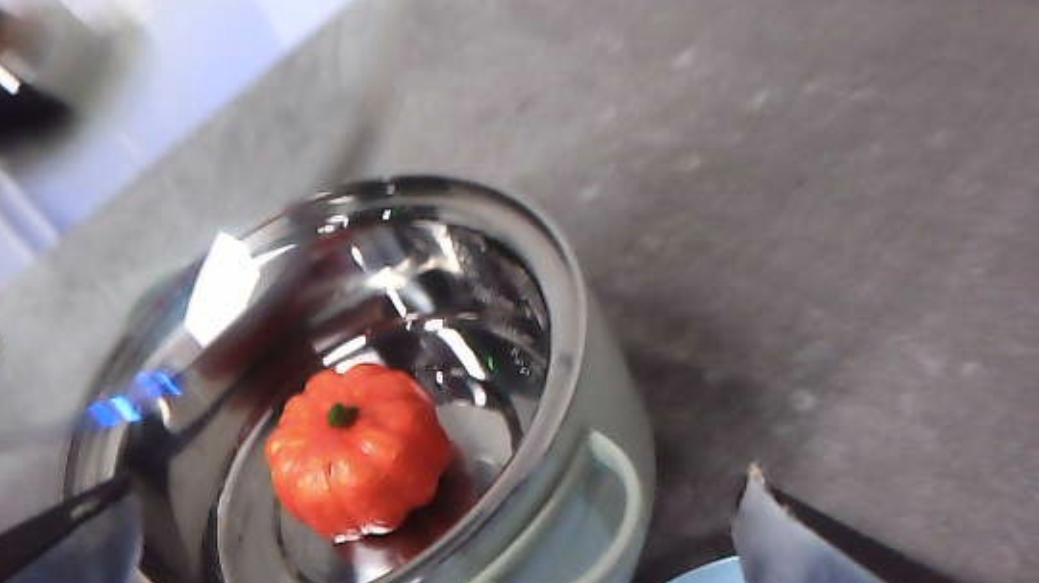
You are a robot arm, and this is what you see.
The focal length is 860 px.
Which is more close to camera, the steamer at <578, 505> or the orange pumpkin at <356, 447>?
steamer
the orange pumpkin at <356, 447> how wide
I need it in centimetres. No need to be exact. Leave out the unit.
8
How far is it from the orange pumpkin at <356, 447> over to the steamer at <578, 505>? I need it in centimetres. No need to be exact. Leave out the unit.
11
